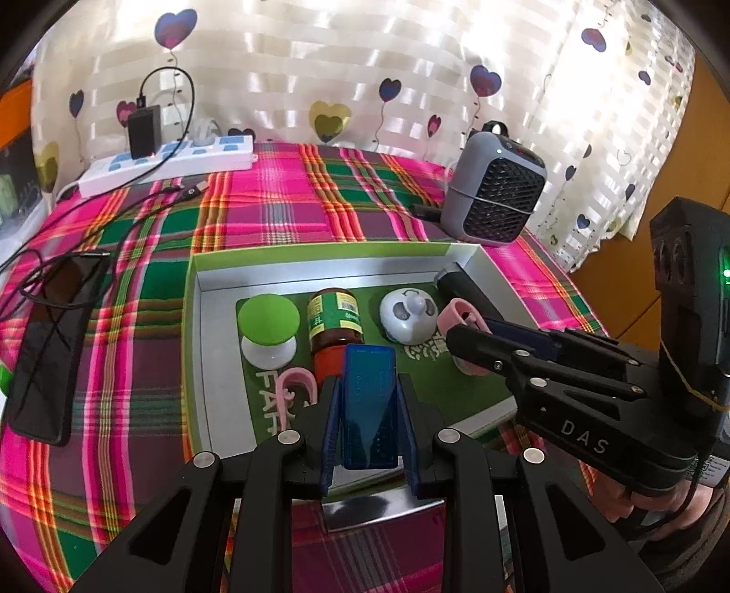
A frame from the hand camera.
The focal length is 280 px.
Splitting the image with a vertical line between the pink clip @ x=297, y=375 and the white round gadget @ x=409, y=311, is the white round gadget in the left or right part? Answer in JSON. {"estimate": "right"}
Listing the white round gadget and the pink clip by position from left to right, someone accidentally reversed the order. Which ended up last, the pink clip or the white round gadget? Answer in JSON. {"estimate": "the pink clip"}
